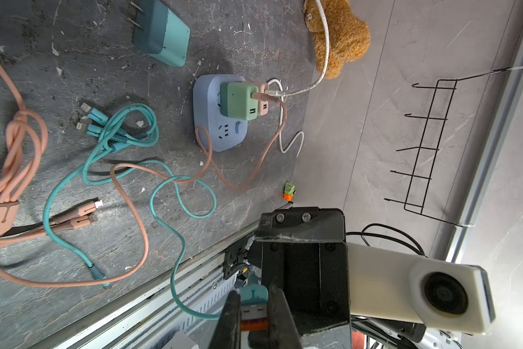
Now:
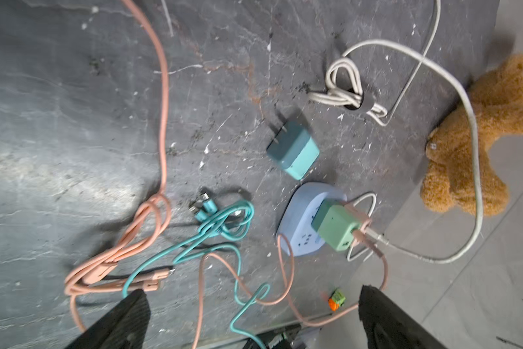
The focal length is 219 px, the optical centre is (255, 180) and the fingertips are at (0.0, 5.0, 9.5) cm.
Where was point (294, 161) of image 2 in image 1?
[164, 40]
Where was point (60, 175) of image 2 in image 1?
out of view
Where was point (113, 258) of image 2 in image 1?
[7, 195]
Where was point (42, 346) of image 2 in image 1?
out of view
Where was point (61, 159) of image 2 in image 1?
out of view
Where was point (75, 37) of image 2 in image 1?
out of view
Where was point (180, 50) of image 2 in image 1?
out of view
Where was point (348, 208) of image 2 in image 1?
[245, 82]
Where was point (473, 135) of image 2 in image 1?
out of view
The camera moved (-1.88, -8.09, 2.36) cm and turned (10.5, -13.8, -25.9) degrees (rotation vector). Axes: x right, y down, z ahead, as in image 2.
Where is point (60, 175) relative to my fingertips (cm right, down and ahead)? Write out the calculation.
In image 1: out of view, so can't triangulate
Depth by eye ≈ 13.5 cm
Right of the camera = (x − centre x) × depth / focal length = (60 − 255) × 13.5 / 219 = -12.0 cm
Down from the camera = (y − centre y) × depth / focal length = (175 − 180) × 13.5 / 219 = -0.3 cm
From the fingertips = (right, down, depth) − fingertips = (-12.0, -0.3, 13.5) − (0.0, 5.0, 9.5) = (-12.0, -5.3, 4.0) cm
Between the fingers? no
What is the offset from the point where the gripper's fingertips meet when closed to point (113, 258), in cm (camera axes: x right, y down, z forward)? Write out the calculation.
In image 1: (7, 195)
Lens distortion: small
Without the rotation = (7, 195) rotated by (-10.5, 13.8, 25.9) degrees = (110, 149)
Disparity in y = 149 − 258 = -109 px
Pixels from centre = 149 − 180 = -31 px
Depth = (focal length × move down − pixels from centre × move ahead) / disparity = (219 × (-8.09) − (-31) × 2.36) / (-109) = (-1771.71 − (-73.16)) / (-109) = -1698.55 / (-109) = 15.6 cm
Right of the camera ≈ -10.1 cm
Down from the camera ≈ 5.2 cm
From the fingertips = (right, down, depth) − fingertips = (-10.1, 5.2, 15.6) − (0.0, 5.0, 9.5) = (-10.1, 0.2, 6.1) cm
Between the fingers? no
